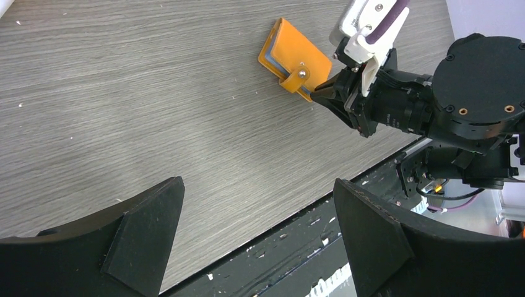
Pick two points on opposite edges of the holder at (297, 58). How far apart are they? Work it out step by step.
Real span: about 7.0 cm
Edges: (278, 78), (311, 42)
Span in the image = sqrt((311 - 278)^2 + (78 - 42)^2) = 49 px
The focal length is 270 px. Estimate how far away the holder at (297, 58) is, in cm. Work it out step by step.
Distance from the camera = focal length * real span / span in the image = 270 * 7.0 / 49 = 38.6 cm
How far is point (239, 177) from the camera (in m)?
0.331
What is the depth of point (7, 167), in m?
0.222
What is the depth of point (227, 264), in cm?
31.5
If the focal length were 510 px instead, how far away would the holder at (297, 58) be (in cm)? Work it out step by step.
Distance from the camera = focal length * real span / span in the image = 510 * 7.0 / 49 = 72.9 cm
